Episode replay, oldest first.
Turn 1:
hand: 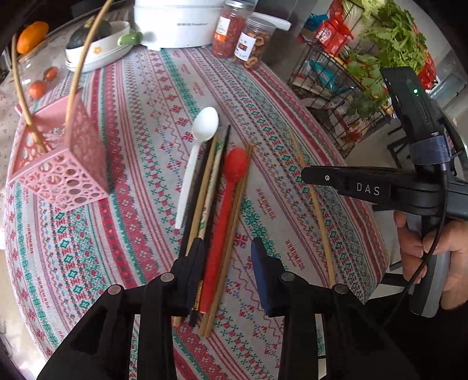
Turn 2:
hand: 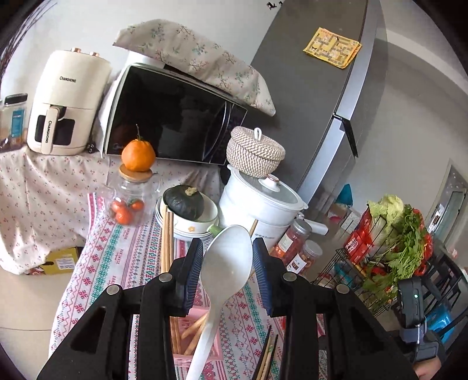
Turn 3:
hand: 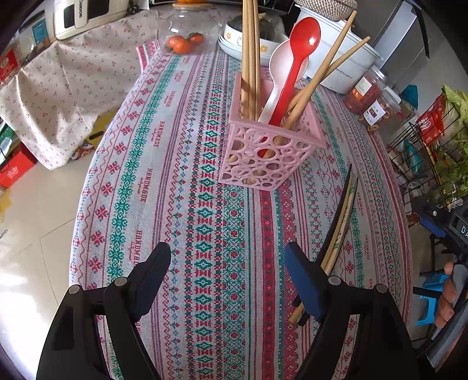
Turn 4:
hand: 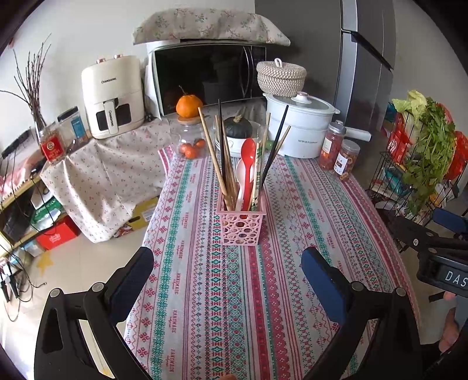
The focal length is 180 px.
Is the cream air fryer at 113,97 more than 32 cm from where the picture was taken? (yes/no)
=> Yes.
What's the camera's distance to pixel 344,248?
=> Around 31.8 cm.
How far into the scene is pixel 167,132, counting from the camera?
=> Around 64.3 cm.
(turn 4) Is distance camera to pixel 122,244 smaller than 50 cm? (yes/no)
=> No.
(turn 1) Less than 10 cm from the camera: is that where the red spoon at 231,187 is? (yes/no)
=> No.
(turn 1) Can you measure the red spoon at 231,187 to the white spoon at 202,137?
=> Around 7.4 cm.
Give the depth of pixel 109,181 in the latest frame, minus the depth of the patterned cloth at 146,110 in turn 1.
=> 37.8 cm.
